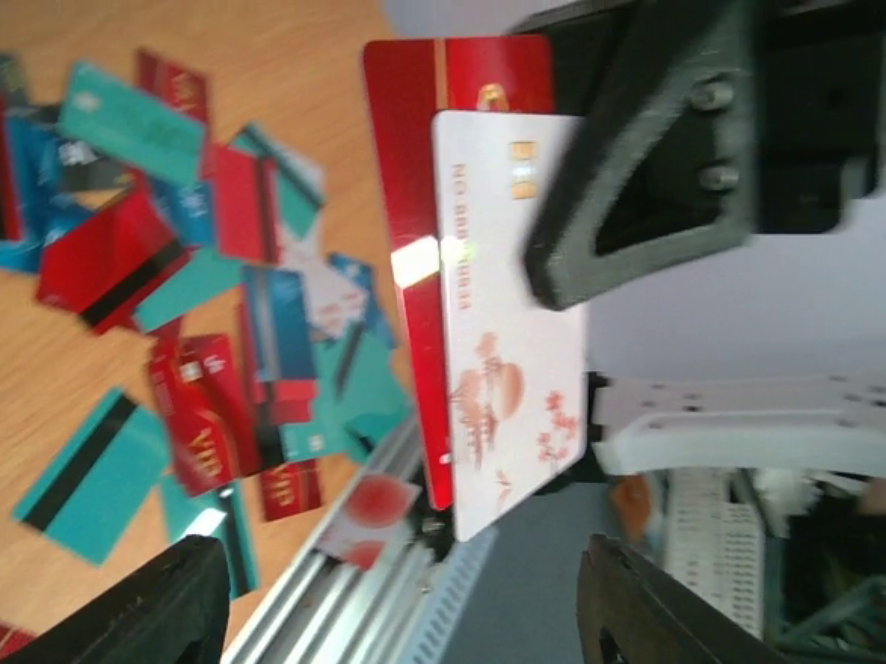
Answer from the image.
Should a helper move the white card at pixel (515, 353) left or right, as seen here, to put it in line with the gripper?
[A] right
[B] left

[B]

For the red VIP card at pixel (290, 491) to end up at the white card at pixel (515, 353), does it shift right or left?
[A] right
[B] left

[A]

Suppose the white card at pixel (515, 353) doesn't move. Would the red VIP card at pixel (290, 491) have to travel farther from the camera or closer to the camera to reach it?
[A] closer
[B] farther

[A]

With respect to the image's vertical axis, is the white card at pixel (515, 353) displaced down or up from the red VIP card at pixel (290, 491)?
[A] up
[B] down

[A]

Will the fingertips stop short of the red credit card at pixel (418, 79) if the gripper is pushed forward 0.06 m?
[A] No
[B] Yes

[A]

